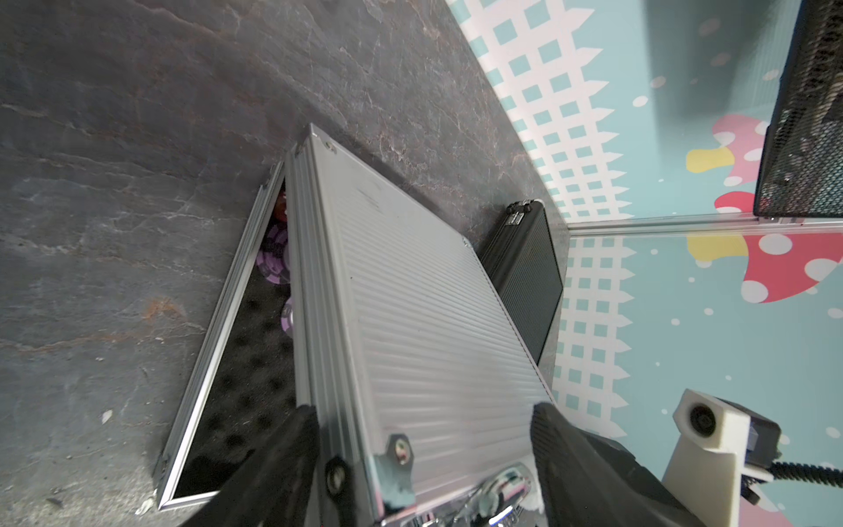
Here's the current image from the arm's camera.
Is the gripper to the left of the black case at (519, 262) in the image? yes
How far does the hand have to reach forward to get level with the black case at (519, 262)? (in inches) about 12.5 inches
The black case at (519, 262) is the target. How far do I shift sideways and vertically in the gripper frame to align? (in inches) right 5.4 inches; down 4.5 inches
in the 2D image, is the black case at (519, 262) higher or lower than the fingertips higher
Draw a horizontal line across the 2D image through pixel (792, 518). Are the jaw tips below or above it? above
